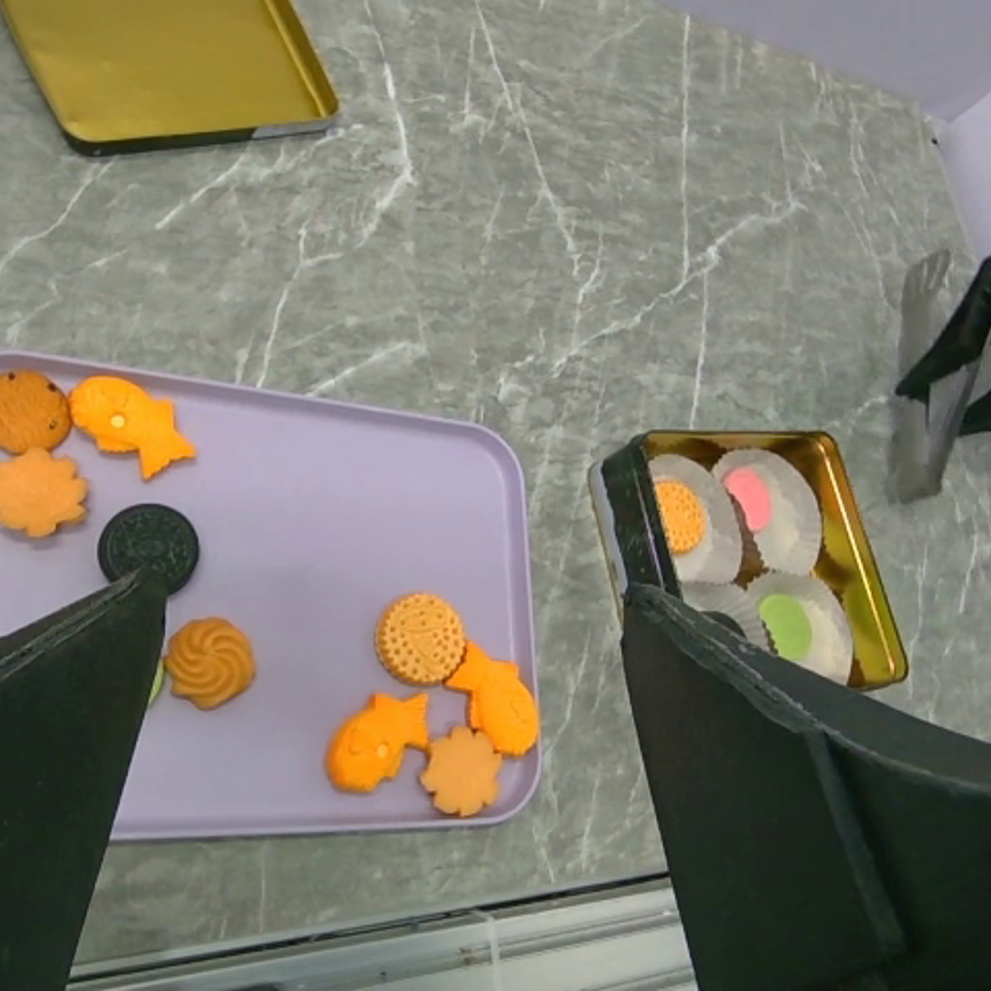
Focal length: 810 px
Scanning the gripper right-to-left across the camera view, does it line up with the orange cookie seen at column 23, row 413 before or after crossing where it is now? After
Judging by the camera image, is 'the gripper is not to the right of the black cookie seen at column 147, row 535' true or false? False
